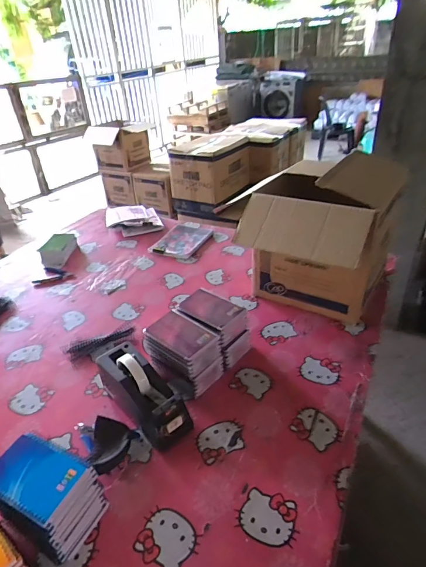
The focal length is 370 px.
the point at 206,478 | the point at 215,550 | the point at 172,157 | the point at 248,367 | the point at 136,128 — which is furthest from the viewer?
the point at 136,128

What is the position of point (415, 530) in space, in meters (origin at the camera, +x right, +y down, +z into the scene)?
(0.717, 0.876, 1.317)

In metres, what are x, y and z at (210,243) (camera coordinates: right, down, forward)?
(-0.007, -0.139, 1.286)

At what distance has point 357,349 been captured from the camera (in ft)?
2.648

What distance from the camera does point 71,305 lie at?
102.0 centimetres

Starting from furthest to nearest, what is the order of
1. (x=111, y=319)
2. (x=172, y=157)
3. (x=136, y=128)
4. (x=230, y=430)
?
(x=136, y=128)
(x=172, y=157)
(x=111, y=319)
(x=230, y=430)

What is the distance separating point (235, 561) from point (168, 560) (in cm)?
9.2

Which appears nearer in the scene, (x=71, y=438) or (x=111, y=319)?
(x=71, y=438)

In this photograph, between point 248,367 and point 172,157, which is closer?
point 248,367

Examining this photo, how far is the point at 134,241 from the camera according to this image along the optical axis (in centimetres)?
134.1

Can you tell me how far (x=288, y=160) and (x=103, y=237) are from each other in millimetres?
1666

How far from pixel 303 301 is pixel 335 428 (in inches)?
13.94

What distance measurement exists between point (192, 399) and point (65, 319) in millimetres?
434

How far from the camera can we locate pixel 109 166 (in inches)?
104.38

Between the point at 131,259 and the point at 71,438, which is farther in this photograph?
the point at 131,259

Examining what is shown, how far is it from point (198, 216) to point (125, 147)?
2.423 feet

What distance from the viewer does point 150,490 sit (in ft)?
1.950

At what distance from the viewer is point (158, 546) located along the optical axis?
529mm

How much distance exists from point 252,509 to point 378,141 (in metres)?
1.595

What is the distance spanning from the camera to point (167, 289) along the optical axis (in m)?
1.068

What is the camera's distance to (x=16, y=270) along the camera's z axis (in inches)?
48.28

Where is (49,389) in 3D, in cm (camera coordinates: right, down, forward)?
(-34.3, 22.3, 78.0)

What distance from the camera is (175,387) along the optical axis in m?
0.754
